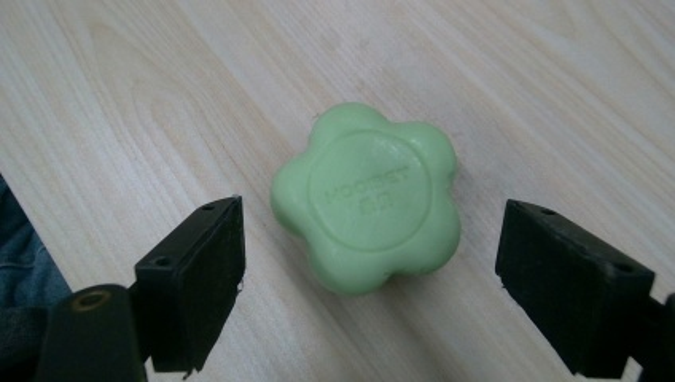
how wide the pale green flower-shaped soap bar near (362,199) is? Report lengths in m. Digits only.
0.061
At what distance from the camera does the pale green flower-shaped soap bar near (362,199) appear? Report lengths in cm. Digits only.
10.8
